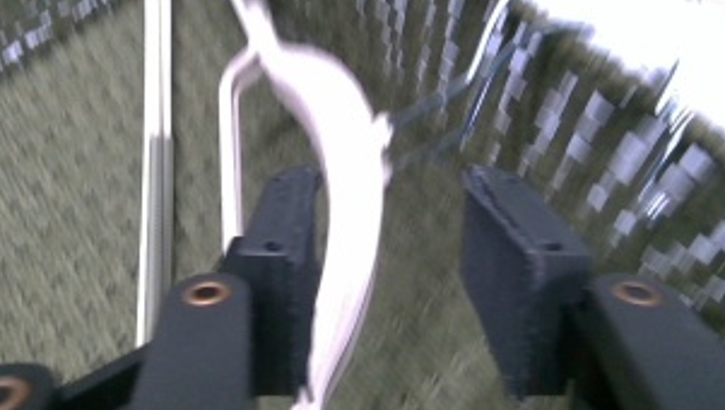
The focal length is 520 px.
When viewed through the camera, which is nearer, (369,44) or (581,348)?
(581,348)

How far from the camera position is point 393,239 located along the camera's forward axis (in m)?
0.23

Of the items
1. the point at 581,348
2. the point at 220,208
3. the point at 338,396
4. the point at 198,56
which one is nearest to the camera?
the point at 581,348

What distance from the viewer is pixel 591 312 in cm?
7.1

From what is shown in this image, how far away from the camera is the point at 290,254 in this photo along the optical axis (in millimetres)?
75

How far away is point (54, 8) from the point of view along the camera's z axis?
0.28m

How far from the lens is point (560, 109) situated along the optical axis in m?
0.15

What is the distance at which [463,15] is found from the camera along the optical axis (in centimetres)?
16.0

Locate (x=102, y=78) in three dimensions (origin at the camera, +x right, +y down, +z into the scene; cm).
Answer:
(-14.5, -7.1, 27.9)

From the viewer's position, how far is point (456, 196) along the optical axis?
9.46 inches

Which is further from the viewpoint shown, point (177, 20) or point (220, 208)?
point (177, 20)

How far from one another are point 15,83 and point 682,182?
0.32 metres

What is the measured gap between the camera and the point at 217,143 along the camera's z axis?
25.8 cm

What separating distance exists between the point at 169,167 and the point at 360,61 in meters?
0.11

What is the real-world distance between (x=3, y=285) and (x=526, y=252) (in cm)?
25.1

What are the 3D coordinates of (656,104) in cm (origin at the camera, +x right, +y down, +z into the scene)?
(6.8, -2.3, 12.2)

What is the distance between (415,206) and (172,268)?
0.376 ft
